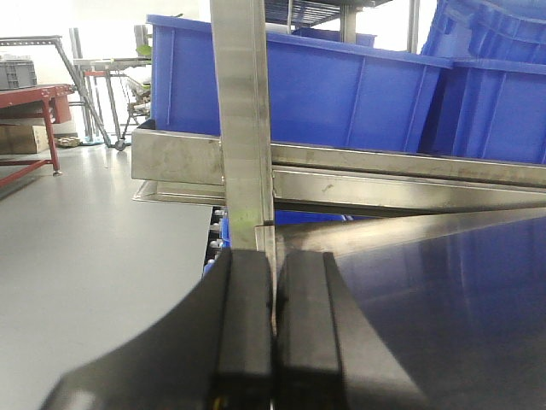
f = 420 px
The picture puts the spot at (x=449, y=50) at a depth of 0.774 m.
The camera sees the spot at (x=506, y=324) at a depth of 0.338 m.
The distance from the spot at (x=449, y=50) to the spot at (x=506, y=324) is 0.582 m.
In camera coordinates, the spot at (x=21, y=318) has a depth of 1.442 m.
